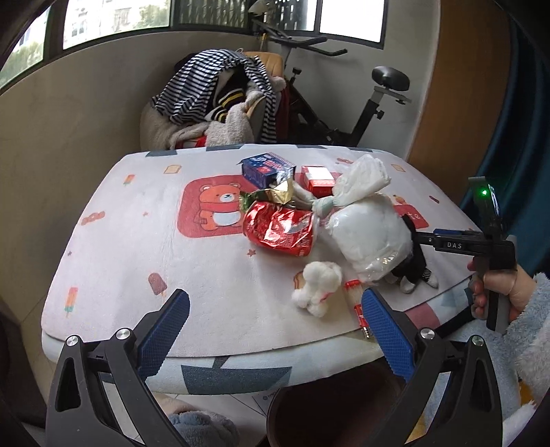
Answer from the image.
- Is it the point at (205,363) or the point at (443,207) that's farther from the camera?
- the point at (443,207)
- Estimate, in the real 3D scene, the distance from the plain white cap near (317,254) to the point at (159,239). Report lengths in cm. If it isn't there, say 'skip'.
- skip
